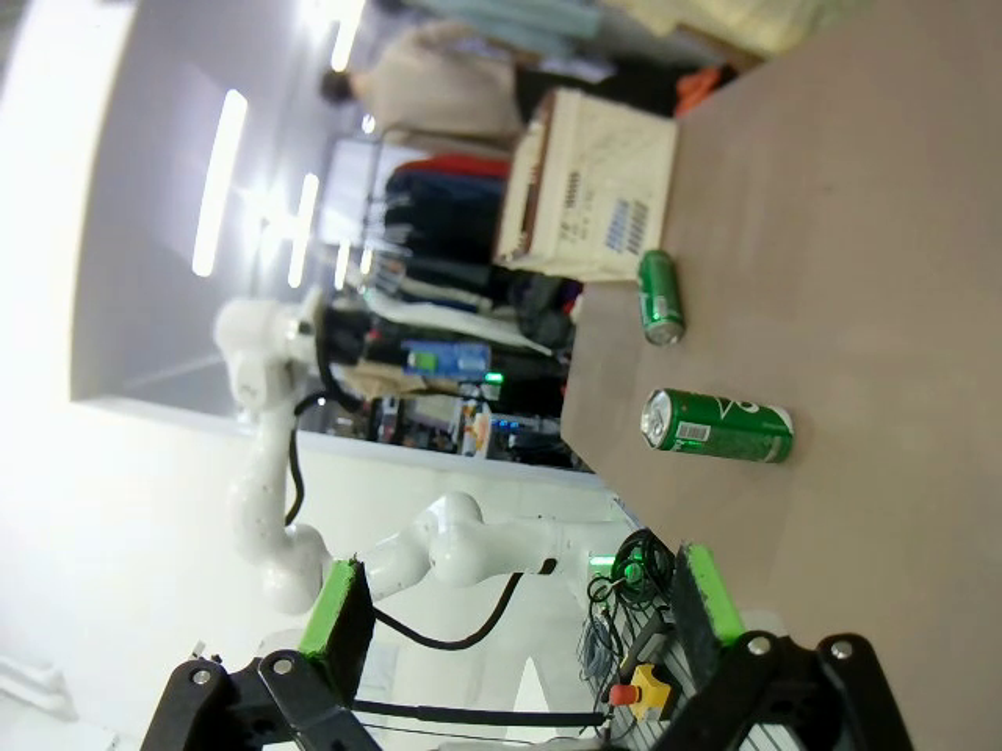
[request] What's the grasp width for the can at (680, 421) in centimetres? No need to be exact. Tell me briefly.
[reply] Around 5 cm, I'd say.
